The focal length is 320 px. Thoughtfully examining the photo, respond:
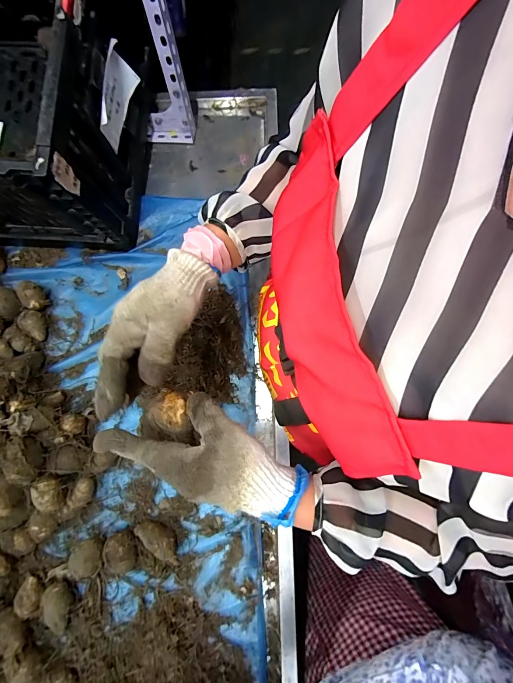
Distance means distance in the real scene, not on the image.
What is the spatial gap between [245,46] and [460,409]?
6.913 ft

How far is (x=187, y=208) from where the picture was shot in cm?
55.5

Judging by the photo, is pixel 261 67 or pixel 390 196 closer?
pixel 390 196

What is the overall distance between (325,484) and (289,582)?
22.1 cm

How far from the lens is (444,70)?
0.493 ft

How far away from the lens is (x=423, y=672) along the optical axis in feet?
0.90

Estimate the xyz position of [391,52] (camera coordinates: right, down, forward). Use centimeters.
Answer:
(6.9, -14.8, 16.3)

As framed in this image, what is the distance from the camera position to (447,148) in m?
0.15

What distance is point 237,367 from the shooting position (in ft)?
1.62

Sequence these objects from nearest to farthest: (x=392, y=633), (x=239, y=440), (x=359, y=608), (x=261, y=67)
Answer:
1. (x=239, y=440)
2. (x=392, y=633)
3. (x=359, y=608)
4. (x=261, y=67)

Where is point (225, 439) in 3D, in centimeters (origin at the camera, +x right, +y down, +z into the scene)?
(-2.8, 8.7, 28.6)

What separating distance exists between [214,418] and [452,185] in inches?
9.68

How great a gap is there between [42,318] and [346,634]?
0.64 m

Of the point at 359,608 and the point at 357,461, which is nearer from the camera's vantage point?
the point at 357,461

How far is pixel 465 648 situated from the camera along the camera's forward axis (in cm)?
28.4

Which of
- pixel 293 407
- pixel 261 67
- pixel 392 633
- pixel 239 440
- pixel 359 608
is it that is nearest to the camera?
pixel 239 440

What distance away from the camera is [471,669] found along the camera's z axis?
10.40 inches

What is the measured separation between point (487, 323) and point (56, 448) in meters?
0.51

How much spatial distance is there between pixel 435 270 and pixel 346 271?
5.2 centimetres

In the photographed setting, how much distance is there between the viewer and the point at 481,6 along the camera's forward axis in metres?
0.14

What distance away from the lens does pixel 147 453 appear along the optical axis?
0.28 m

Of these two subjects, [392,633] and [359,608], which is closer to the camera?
[392,633]

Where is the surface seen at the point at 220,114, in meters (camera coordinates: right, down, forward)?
(-0.068, -0.429, 0.606)
